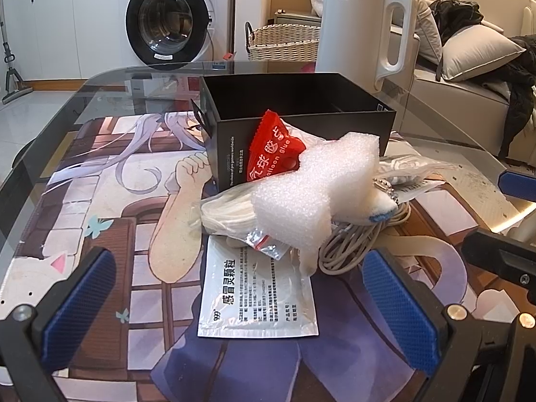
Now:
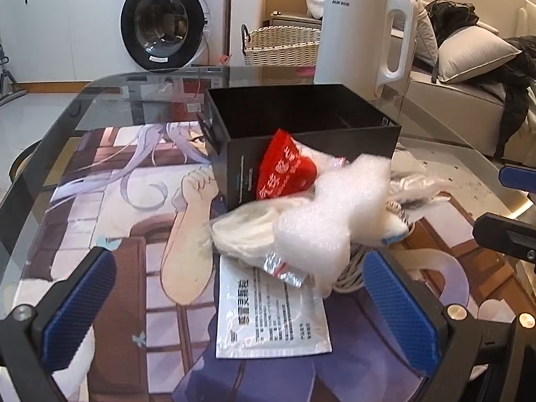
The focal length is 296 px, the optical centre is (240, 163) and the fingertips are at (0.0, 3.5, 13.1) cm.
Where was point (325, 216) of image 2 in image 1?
[308, 191]
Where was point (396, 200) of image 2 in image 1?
[386, 178]
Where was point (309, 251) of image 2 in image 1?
[291, 226]
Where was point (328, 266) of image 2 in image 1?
[310, 241]
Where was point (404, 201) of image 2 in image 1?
[395, 181]
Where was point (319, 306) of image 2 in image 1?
[306, 287]
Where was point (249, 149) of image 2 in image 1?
[239, 130]
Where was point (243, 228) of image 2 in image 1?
[230, 205]
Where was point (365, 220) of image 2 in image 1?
[350, 194]
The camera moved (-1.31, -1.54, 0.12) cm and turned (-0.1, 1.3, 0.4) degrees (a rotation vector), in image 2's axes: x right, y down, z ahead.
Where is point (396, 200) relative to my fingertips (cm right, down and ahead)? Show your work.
In image 1: (386, 178)
Lens distortion: too large to triangulate
Estimated depth ≈ 17.7 cm
Right of the camera ≈ 10.4 cm
Down from the camera ≈ 2.5 cm
Offset = (right, down, depth) - fingertips = (10.4, 2.5, 17.7) - (0.0, 3.5, 13.1) = (10.4, -1.0, 4.6) cm
Between the fingers? no
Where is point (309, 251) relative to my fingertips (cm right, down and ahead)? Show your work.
In image 1: (291, 226)
Lens distortion: too large to triangulate
Estimated depth ≈ 12.4 cm
Right of the camera ≈ 3.0 cm
Down from the camera ≈ 3.9 cm
Offset = (right, down, depth) - fingertips = (3.0, 3.9, 12.4) - (0.0, 3.5, 13.1) = (3.0, 0.4, -0.7) cm
Between the fingers? maybe
